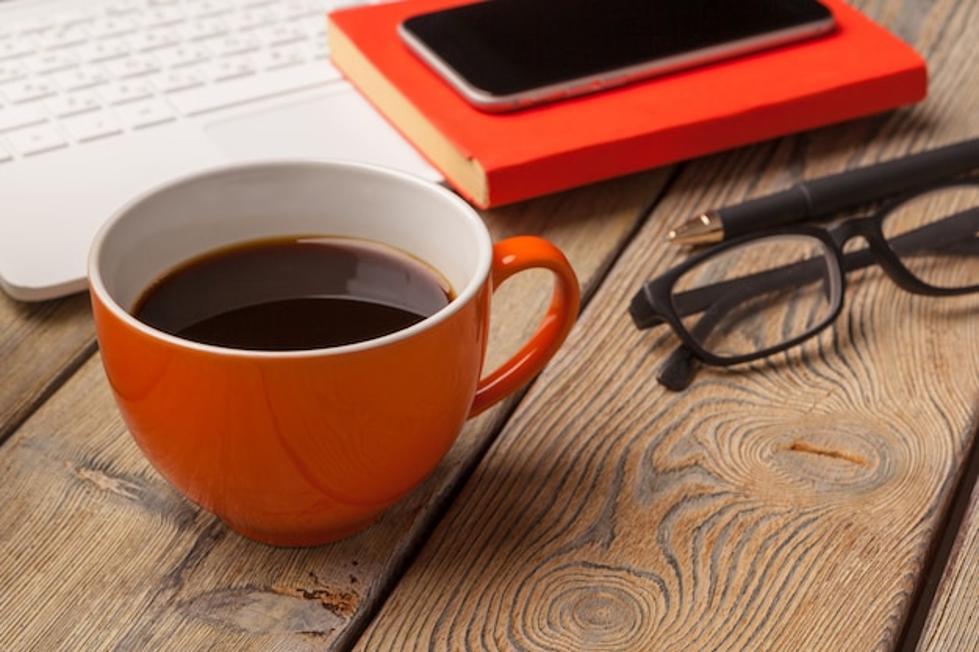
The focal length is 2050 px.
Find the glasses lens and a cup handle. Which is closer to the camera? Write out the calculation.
Glasses lens: at (759, 296), depth ≈ 63.6 cm
Cup handle: at (549, 324), depth ≈ 53.7 cm
Compare the depths: 53.7 < 63.6
Closer: cup handle
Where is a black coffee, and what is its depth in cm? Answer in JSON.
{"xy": [293, 294], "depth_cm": 52.1}
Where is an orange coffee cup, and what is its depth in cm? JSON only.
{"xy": [329, 396], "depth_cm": 47.4}
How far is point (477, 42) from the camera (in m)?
0.702
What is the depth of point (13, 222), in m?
0.642
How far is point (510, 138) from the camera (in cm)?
66.7
